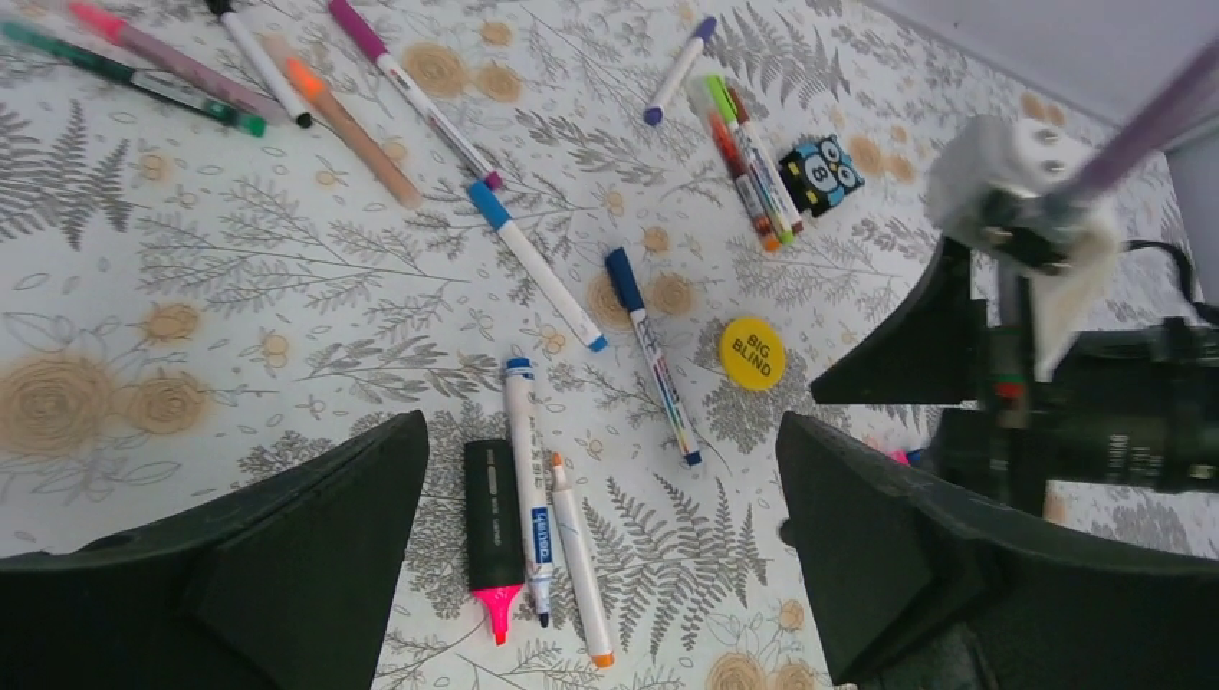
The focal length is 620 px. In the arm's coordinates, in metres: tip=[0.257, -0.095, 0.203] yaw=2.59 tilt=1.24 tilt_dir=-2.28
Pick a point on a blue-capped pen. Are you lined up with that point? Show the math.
Blue-capped pen: at (615, 259)
Spot straight below the gripper: (456, 499)
Offset right in the image ≈ 0.083 m
Offset up in the image ≈ 0.147 m
Image right, in the arm's axes = (cos(yaw), sin(yaw)) = (cos(2.59), sin(2.59)) = (-0.852, 0.524)
Image up, in the arm's axes = (-sin(yaw), cos(yaw)) = (-0.524, -0.852)
Move = offset right × image right + offset up × image up = 0.083 × (-0.852, 0.524) + 0.147 × (-0.524, -0.852) = (-0.148, -0.082) m
Target = tip + move = (0.257, -0.095) + (-0.148, -0.082) = (0.109, -0.177) m
Distance to move = √((-0.148)² + (-0.082)²) = 0.169 m
Lined up (within 0.02 m)? 0.169 ≥ 0.02, so no
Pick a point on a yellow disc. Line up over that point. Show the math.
Yellow disc: at (751, 352)
Spot straight below the gripper: (456, 499)
Offset right in the image ≈ 0.183 m
Offset up in the image ≈ 0.101 m
Image right, in the arm's axes = (cos(yaw), sin(yaw)) = (cos(2.59), sin(2.59)) = (-0.852, 0.524)
Image up, in the arm's axes = (-sin(yaw), cos(yaw)) = (-0.524, -0.852)
Move = offset right × image right + offset up × image up = 0.183 × (-0.852, 0.524) + 0.101 × (-0.524, -0.852) = (-0.209, 0.010) m
Target = tip + move = (0.257, -0.095) + (-0.209, 0.010) = (0.048, -0.085) m
Distance to move = √((-0.209)² + 0.010²) = 0.209 m
Lined up already (within 0.02 m)? 0.209 ≥ 0.02, so no
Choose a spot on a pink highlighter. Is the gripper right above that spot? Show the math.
Pink highlighter: at (145, 49)
Spot straight below the gripper: (456, 499)
Offset right in the image ≈ -0.176 m
Offset up in the image ≈ 0.214 m
Image right, in the arm's axes = (cos(yaw), sin(yaw)) = (cos(2.59), sin(2.59)) = (-0.852, 0.524)
Image up, in the arm's axes = (-sin(yaw), cos(yaw)) = (-0.524, -0.852)
Move = offset right × image right + offset up × image up = -0.176 × (-0.852, 0.524) + 0.214 × (-0.524, -0.852) = (0.038, -0.275) m
Target = tip + move = (0.257, -0.095) + (0.038, -0.275) = (0.295, -0.370) m
Distance to move = √(0.038² + (-0.275)²) = 0.278 m
Lined up (within 0.02 m)? 0.278 ≥ 0.02, so no
